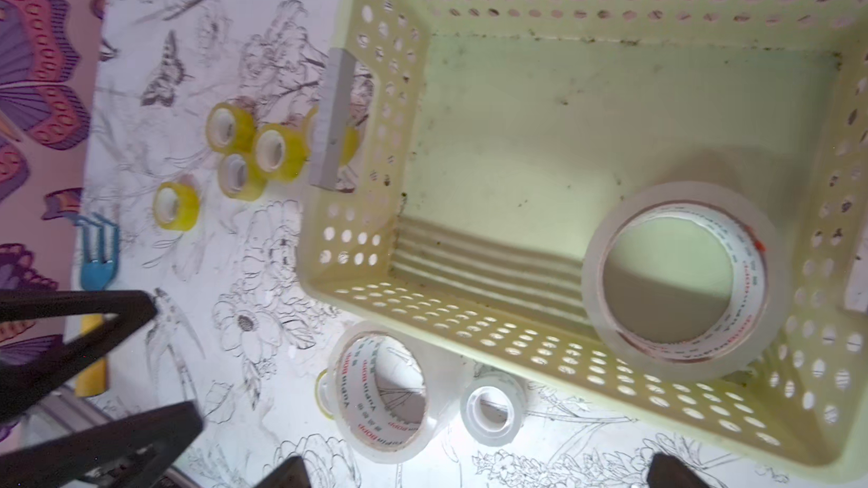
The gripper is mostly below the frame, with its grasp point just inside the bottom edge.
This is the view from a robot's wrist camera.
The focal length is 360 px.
Query: how far left or right do the fingers have to go to be in line with the storage box at (531,345)
Measure in millimeters.
Result: Roughly 29 mm right.
Query: Estimate depth: the storage box at (531,345). Measure in millimeters.
Result: The camera is 214 mm from the storage box at (531,345).
